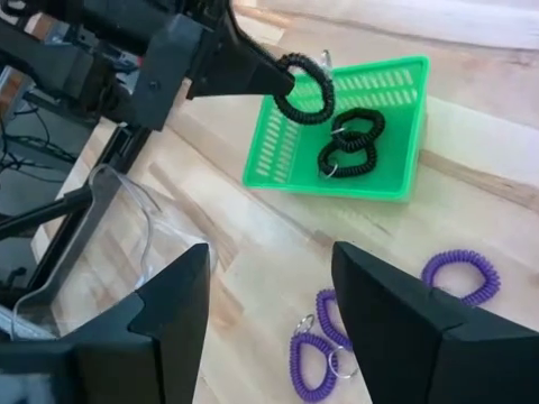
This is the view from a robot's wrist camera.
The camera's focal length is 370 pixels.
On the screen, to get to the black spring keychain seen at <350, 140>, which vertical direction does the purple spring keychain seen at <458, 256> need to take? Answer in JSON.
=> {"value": "up"}
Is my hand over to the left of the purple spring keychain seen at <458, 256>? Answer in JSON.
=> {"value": true}
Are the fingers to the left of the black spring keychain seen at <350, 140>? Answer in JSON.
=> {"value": true}
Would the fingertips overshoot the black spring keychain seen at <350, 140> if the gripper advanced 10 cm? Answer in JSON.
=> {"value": false}
